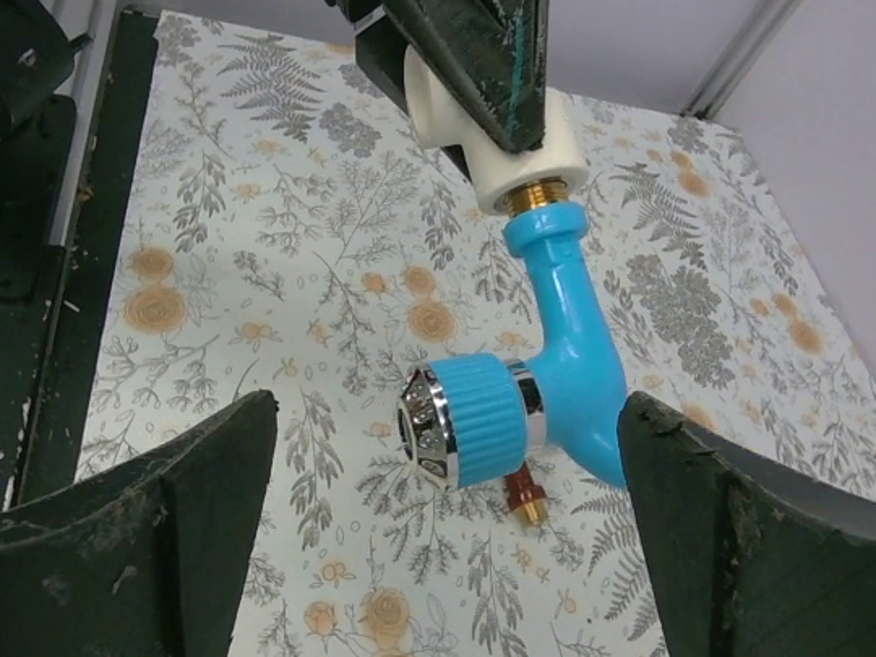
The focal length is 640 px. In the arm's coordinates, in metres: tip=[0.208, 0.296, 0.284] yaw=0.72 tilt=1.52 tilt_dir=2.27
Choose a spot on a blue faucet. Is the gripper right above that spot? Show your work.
Blue faucet: pixel (477, 411)
Where the gripper would land: (286, 634)
Offset right in the picture ≈ 0.015 m
Offset up in the picture ≈ 0.011 m
Picture right, in the arm's axes = (cos(yaw), sin(yaw)) = (cos(0.72), sin(0.72)) = (0.752, 0.659)
Picture up, in the arm's axes = (-sin(yaw), cos(yaw)) = (-0.659, 0.752)
Move = offset right * picture right + offset up * picture up = 0.015 * (0.752, 0.659) + 0.011 * (-0.659, 0.752) = (0.004, 0.018) m
Goal = tip + move = (0.208, 0.296) + (0.004, 0.018) = (0.212, 0.314) m
Distance to move = sqrt(0.004^2 + 0.018^2) = 0.018 m
Lined up (within 0.02 m)? 0.018 < 0.02, so yes
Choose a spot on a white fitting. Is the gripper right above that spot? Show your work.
White fitting: pixel (442, 120)
Where the gripper would land: (286, 634)
Offset right in the picture ≈ -0.003 m
Offset up in the picture ≈ 0.103 m
Picture right, in the arm's axes = (cos(yaw), sin(yaw)) = (cos(0.72), sin(0.72)) = (0.752, 0.659)
Picture up, in the arm's axes = (-sin(yaw), cos(yaw)) = (-0.659, 0.752)
Move = offset right * picture right + offset up * picture up = -0.003 * (0.752, 0.659) + 0.103 * (-0.659, 0.752) = (-0.070, 0.075) m
Goal = tip + move = (0.208, 0.296) + (-0.070, 0.075) = (0.138, 0.371) m
Distance to move = sqrt((-0.070)^2 + 0.075^2) = 0.103 m
Lined up (within 0.02 m)? 0.103 >= 0.02, so no
